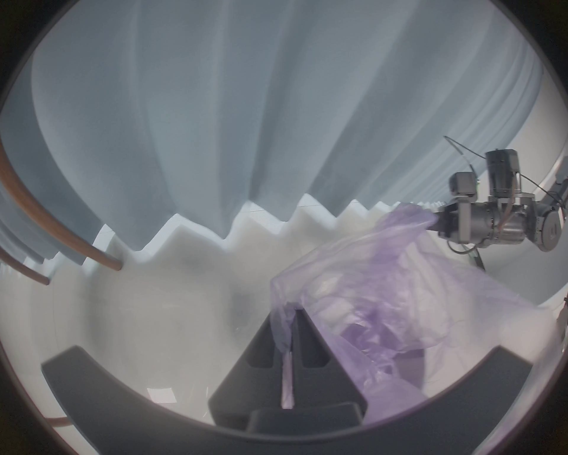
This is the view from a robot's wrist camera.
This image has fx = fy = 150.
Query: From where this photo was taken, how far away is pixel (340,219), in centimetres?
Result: 56.7 cm.
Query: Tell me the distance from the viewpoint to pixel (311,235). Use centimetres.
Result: 48.6 cm.
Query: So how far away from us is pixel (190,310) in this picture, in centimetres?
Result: 27.9 cm.
